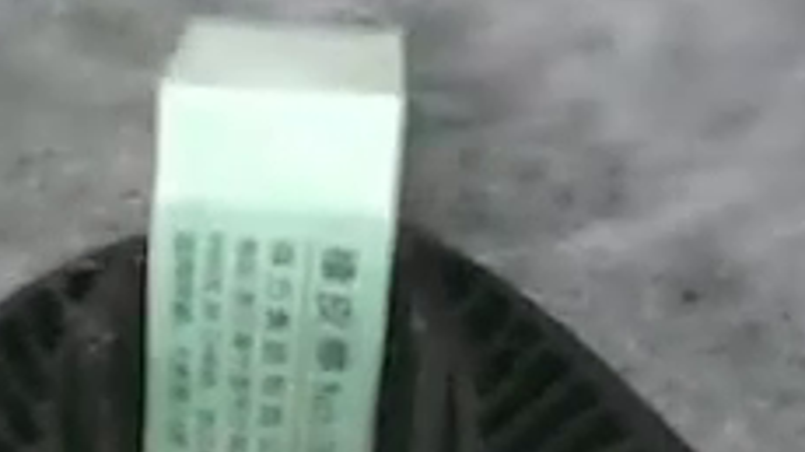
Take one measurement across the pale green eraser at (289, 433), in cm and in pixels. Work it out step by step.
Actual size ~ 1.7 cm
Edges: (143, 425), (374, 439)
Size in pixels = sqrt((374 - 143)**2 + (439 - 425)**2) = 231 px
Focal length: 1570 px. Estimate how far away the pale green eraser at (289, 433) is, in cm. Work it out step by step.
Distance = focal length * actual size / size in pixels = 1570 * 1.7 / 231 = 11.6 cm
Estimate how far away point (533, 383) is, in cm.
10.8
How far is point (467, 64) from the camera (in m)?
0.113
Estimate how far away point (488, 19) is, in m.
0.112
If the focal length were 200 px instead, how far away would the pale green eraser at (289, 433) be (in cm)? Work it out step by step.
Distance = focal length * actual size / size in pixels = 200 * 1.7 / 231 = 1.5 cm
